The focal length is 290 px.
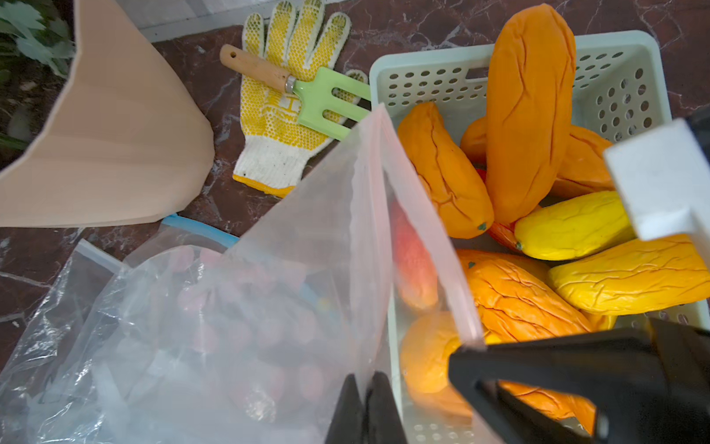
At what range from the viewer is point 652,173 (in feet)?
0.288

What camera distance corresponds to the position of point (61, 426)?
0.325 m

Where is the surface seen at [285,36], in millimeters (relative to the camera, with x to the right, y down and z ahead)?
(-83, -208, 357)

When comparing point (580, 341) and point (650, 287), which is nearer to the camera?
point (580, 341)

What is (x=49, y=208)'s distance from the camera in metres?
0.211

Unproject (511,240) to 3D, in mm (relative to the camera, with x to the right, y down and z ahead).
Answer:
(150, 16, 275)

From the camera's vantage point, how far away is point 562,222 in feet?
0.781

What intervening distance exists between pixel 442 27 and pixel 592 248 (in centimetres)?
28.2

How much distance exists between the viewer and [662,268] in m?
0.208

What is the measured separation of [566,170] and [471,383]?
231 millimetres

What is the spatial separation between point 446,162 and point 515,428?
0.175m

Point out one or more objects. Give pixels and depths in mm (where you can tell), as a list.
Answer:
- pink-zippered clear plastic bag (267, 257)
- beige paper-wrapped flower pot (122, 142): 217 mm
- yellow-dotted white work glove (275, 142): 340 mm
- pale green perforated plastic basket (403, 66): 266 mm
- green wooden-handled garden fork (326, 96): 344 mm

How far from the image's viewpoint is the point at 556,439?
12.5 centimetres

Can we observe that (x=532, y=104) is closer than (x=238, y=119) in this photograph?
Yes

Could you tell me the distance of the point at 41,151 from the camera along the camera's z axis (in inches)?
6.77

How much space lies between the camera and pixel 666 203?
0.085 metres

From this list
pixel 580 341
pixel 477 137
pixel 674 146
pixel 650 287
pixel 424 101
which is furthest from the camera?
pixel 424 101

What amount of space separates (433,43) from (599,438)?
372 mm
